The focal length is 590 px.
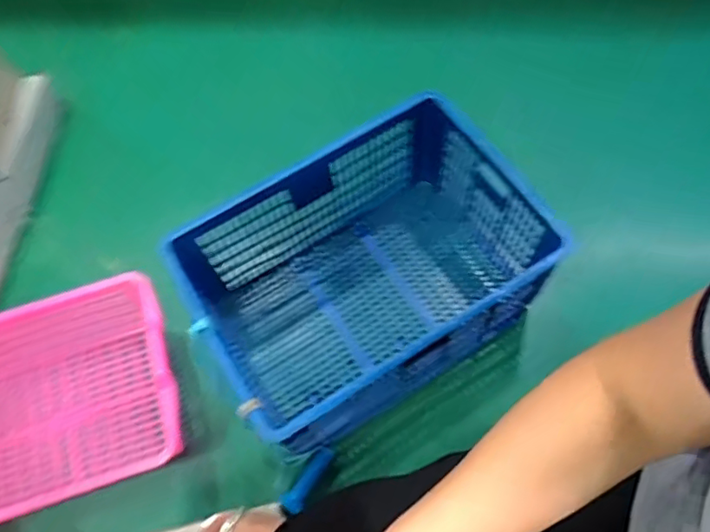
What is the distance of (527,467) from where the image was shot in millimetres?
347

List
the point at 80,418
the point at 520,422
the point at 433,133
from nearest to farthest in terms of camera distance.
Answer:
1. the point at 520,422
2. the point at 433,133
3. the point at 80,418

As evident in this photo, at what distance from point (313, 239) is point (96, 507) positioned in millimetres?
642

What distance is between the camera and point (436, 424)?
1148 millimetres

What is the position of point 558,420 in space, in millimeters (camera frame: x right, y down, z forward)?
(124, 94, 353)

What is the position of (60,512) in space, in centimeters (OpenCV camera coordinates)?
(-52.0, 43.5, 104.4)

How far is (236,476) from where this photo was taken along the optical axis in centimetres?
110.8

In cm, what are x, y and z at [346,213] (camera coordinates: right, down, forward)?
(-1.7, -10.9, 122.1)

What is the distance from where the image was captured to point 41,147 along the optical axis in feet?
4.369

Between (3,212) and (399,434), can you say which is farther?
(3,212)

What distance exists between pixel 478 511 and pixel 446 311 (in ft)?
2.845

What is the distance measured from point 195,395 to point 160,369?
13.1cm

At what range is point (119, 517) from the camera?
3.497ft

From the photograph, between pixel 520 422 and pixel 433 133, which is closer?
pixel 520 422

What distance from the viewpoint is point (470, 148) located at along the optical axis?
3.331ft

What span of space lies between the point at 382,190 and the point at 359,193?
0.051 meters

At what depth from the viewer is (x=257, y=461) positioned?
1110mm

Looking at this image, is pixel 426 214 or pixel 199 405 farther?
pixel 426 214

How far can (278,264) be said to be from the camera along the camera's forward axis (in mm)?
1236

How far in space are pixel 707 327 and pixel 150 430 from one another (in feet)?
3.385

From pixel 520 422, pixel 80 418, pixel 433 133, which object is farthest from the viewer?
pixel 80 418

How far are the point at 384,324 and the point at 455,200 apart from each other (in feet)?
0.942

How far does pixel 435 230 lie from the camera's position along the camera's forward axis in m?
1.230
